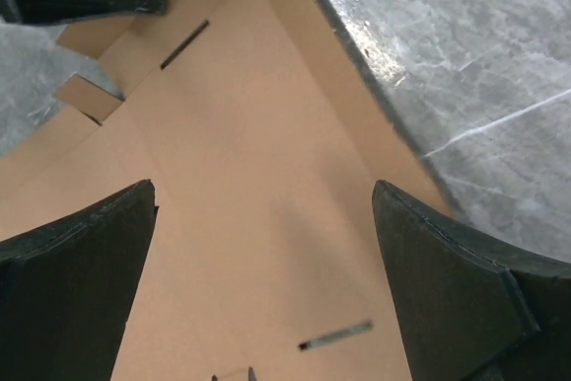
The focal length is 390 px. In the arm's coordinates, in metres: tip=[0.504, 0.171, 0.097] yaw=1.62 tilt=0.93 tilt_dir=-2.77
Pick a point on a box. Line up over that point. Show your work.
Box: at (263, 141)
Spot straight below the gripper: (323, 173)
Gap right in the image ≈ -0.038 m
Gap up in the image ≈ 0.018 m
Image right, in the arm's axes = (cos(yaw), sin(yaw)) = (cos(1.62), sin(1.62)) = (-0.049, 0.999)
Image up, in the arm's axes = (-sin(yaw), cos(yaw)) = (-0.999, -0.049)
Move = gap right * image right + gap up * image up = -0.038 * (-0.049, 0.999) + 0.018 * (-0.999, -0.049) = (-0.016, -0.039) m
New position = tip + move = (0.504, 0.171) + (-0.016, -0.039) = (0.488, 0.132) m
Distance to move = sqrt((-0.016)^2 + (-0.039)^2) = 0.042 m
Lined up to begin with (within 0.02 m)? 0.042 >= 0.02, so no
